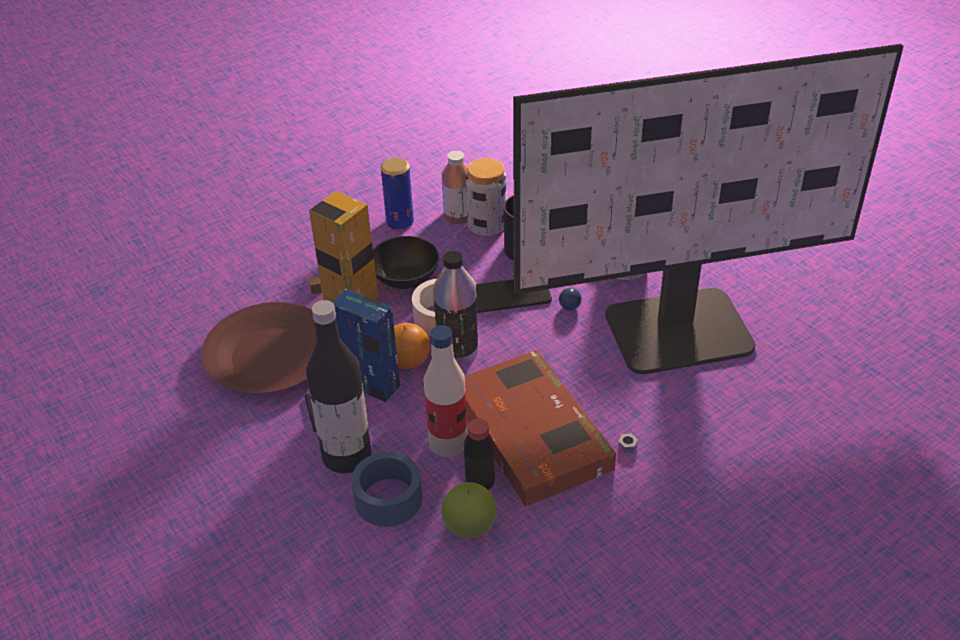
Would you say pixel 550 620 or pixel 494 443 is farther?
pixel 494 443

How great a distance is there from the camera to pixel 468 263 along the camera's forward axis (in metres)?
2.031

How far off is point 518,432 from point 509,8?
142.2 centimetres

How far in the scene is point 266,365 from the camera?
1844 mm

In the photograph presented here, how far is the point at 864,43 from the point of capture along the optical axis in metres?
2.579

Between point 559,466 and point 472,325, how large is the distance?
0.297 metres

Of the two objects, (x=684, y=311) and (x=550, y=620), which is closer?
(x=550, y=620)

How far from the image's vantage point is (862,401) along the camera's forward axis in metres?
1.758

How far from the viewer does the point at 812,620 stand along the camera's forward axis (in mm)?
1473

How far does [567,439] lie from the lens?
5.455ft

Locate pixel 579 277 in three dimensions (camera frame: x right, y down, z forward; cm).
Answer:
(15.6, -6.7, 174.8)

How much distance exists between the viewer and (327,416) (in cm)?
159.3

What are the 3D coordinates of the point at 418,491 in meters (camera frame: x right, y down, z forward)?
(-0.088, 0.246, 1.601)

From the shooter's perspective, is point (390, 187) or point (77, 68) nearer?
point (390, 187)

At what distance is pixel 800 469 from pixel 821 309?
36.8cm

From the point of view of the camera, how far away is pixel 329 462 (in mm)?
1669

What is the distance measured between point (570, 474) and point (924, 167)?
1.092 m
